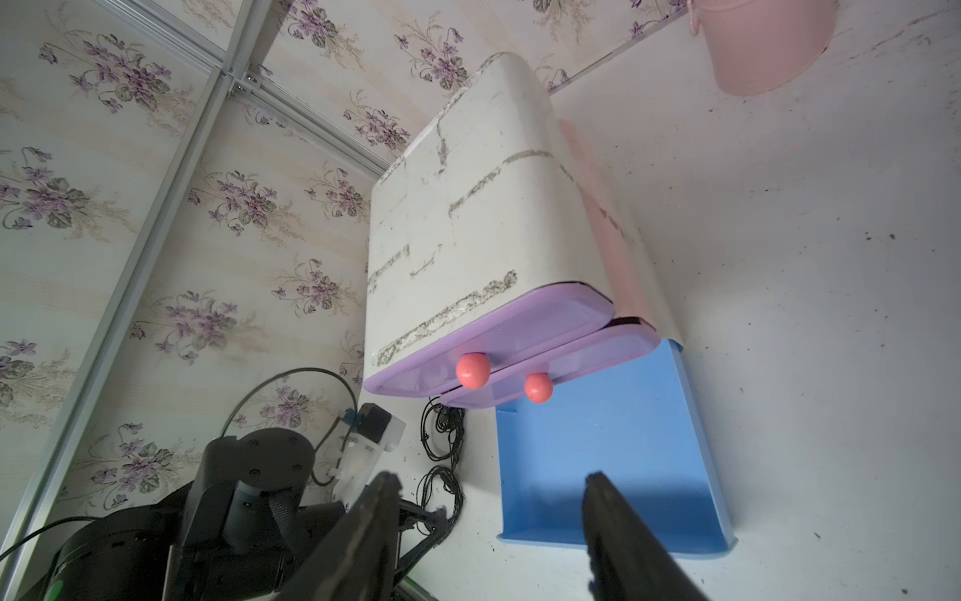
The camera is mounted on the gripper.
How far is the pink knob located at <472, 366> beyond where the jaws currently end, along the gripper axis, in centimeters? Around 12cm forward.
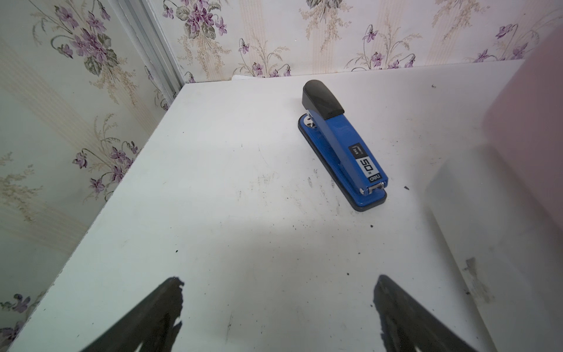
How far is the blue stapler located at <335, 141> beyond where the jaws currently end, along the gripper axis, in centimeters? Around 13cm forward.
